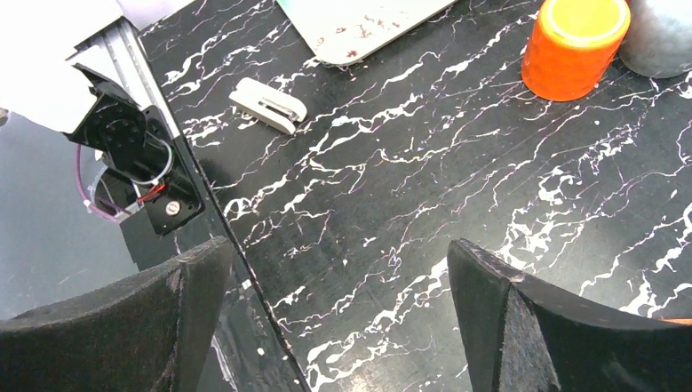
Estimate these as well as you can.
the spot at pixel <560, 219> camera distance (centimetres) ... 38.6
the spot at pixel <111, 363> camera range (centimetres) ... 7.7
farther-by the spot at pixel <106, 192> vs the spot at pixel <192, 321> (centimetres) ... 42.1
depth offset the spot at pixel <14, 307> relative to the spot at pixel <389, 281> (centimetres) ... 10.5
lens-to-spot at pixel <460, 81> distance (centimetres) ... 46.9
